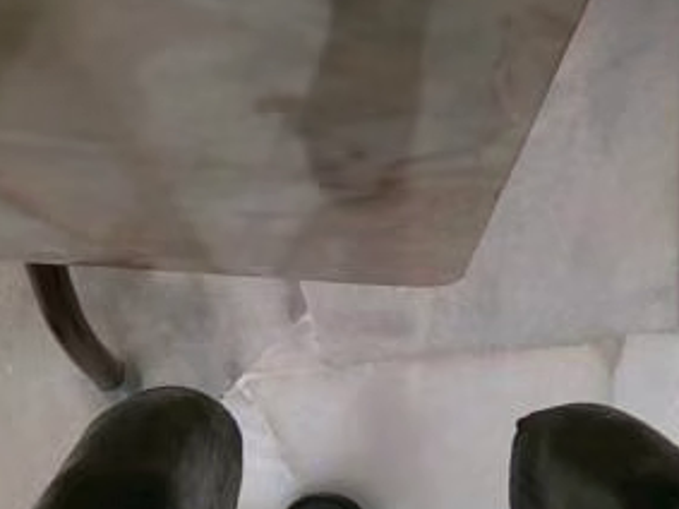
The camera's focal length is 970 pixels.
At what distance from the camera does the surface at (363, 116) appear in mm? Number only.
207
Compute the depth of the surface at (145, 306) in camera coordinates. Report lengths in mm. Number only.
654
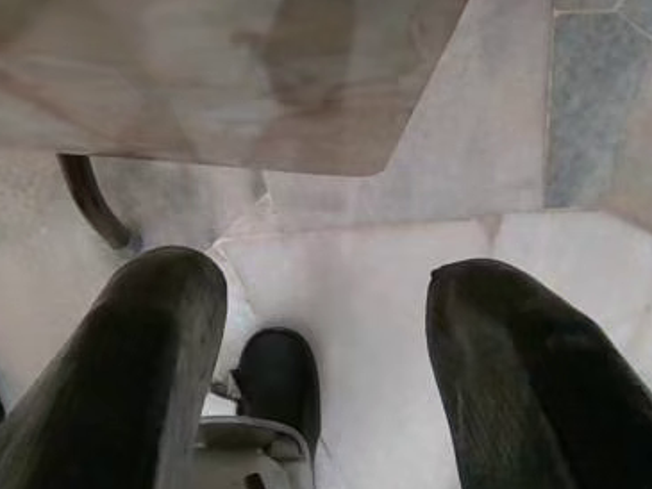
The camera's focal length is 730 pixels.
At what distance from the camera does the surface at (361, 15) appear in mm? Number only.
181
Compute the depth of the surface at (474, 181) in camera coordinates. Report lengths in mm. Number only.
647
